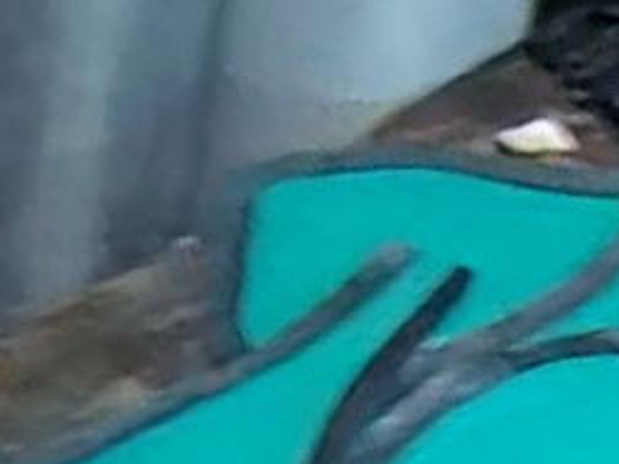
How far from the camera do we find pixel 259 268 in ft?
1.714

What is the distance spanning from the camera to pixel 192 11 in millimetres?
582

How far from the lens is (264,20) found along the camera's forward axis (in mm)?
606

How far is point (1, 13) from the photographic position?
597 mm

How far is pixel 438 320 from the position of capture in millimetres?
503

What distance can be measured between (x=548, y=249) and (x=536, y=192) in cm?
2.7

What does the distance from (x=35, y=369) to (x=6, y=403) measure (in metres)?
0.015

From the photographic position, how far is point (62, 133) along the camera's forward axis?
2.037ft

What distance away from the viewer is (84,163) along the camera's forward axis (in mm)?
633

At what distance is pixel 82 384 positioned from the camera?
49.6 centimetres

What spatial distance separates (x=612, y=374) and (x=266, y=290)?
0.377 ft

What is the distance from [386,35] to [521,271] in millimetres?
142

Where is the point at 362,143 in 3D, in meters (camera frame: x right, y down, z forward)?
(0.019, -0.031, 0.577)

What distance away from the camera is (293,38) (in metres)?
0.615

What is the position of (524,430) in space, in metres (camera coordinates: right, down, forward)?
(0.060, 0.055, 0.450)

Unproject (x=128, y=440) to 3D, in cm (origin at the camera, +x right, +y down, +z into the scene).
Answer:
(-5.1, 5.9, 46.7)
